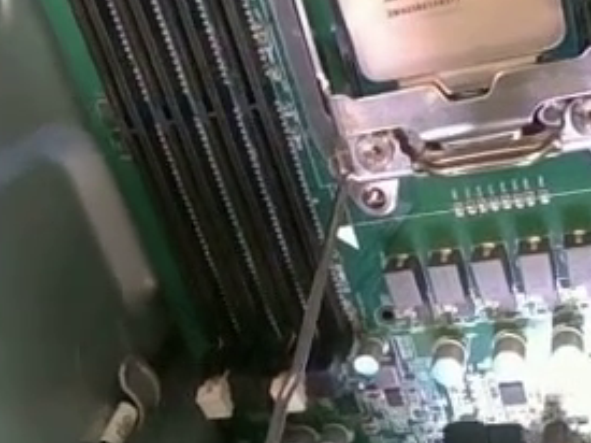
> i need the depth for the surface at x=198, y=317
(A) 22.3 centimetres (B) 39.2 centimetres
(A) 22.3 centimetres
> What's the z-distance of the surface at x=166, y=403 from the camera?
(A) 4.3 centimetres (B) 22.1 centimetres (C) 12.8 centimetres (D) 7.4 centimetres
(B) 22.1 centimetres
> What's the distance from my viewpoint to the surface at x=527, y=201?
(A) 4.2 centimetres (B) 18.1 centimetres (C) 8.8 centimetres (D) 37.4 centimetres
(B) 18.1 centimetres
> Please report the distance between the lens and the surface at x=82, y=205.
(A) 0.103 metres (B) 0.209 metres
(B) 0.209 metres
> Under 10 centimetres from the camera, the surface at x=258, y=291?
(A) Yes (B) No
(B) No
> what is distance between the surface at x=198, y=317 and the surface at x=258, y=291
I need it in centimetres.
2.0 centimetres
